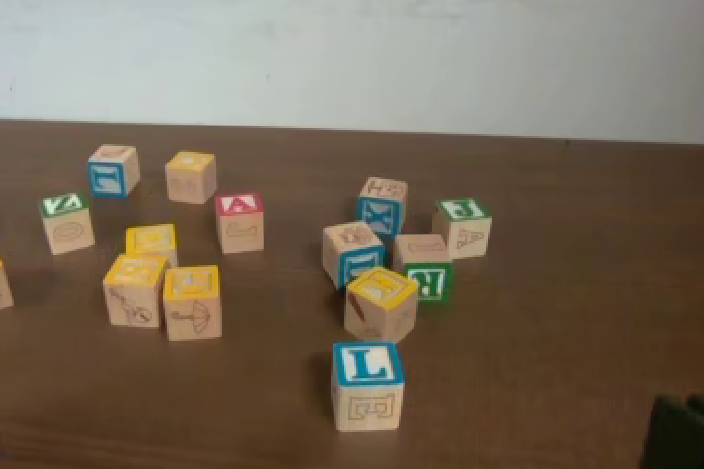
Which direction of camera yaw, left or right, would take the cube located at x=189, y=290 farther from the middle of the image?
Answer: right
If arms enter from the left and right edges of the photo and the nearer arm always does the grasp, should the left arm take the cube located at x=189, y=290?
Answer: yes
